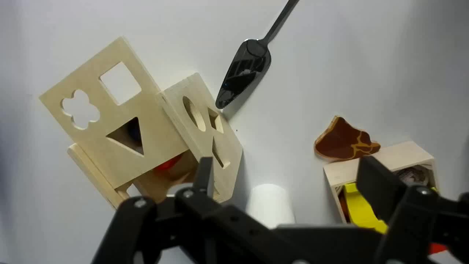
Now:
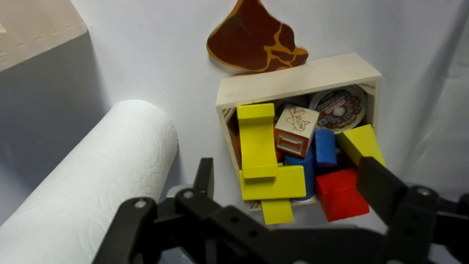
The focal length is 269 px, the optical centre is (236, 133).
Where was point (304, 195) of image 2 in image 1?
hidden
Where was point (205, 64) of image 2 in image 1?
[312, 158]
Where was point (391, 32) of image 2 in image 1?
[433, 126]
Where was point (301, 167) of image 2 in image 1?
hidden
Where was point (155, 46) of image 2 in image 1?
[281, 151]
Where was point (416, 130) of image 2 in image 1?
out of view
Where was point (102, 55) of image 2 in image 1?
[249, 159]
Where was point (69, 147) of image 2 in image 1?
hidden
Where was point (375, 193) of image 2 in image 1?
on the gripper
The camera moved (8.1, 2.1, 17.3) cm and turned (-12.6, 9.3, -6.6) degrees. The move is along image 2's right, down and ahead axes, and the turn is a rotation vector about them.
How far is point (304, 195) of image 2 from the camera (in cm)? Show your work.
Match in image 1: hidden, so can't triangulate
Depth ≈ 24.2 cm
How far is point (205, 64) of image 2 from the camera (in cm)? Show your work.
Match in image 1: (312, 158)
Lens distortion: small
With the camera's turn undone = (312, 158) rotated by (12.6, -9.3, 6.6) degrees = (267, 105)
Shift in x = 267 − 205 = 62 px
Pixels from centre = 267 − 236 = 31 px
Depth = (focal length × move right − pixels from centre × move ahead) ÷ shift = (269 × 8.1 − 31 × 17.3) ÷ 62 = (2178.9 − 536.3) ÷ 62 = 1642.6 ÷ 62 = 26.5 cm
